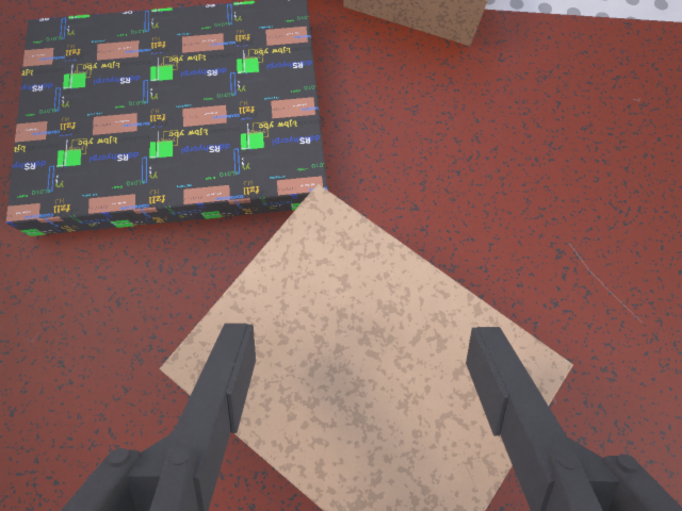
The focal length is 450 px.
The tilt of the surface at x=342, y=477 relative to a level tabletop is 0°.
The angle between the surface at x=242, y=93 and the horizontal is 0°.
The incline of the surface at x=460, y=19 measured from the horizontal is 90°.
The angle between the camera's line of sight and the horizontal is 74°.
